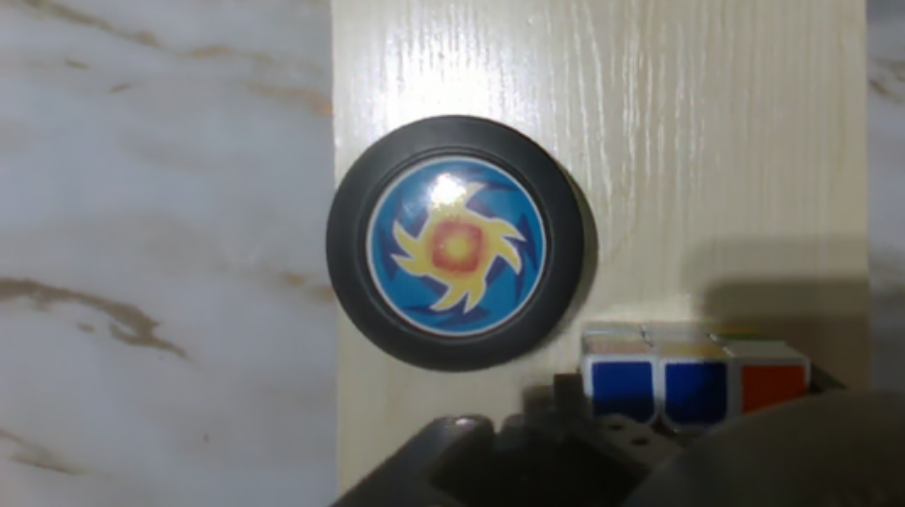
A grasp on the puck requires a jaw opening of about 7.3 cm.
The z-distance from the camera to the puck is 21.2 cm.
